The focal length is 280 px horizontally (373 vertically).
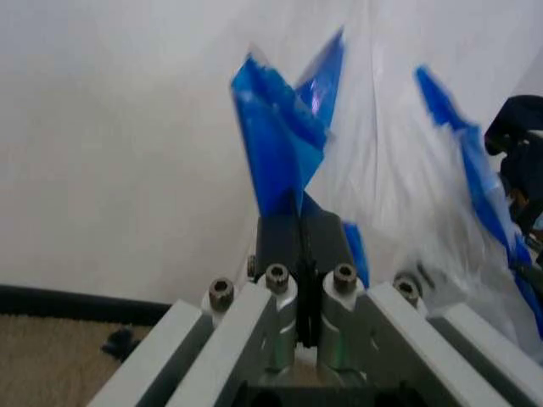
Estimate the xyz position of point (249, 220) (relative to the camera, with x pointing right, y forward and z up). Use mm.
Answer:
(-42, 555, -23)

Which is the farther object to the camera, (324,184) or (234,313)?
(324,184)

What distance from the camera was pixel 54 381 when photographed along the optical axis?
460mm

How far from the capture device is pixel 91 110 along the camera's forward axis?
1.289 ft

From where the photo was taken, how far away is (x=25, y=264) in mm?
466

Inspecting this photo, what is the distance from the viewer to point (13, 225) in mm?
433

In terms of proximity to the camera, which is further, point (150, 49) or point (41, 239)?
point (41, 239)

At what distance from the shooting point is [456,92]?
561 millimetres

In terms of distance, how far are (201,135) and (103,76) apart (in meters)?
0.147

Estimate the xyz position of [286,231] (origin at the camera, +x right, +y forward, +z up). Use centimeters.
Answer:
(0.7, 11.6, -0.8)

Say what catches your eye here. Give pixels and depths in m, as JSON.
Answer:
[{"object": "blue handle", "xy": [276, 139], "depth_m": 0.128}]

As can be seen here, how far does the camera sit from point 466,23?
49.8 cm

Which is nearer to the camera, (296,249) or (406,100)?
(296,249)

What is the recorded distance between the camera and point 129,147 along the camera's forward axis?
429 millimetres

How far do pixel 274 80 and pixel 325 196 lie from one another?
0.458m

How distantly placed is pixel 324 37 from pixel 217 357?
17.71 inches

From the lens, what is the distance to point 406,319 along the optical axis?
6.8cm

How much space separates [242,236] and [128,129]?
0.841 feet
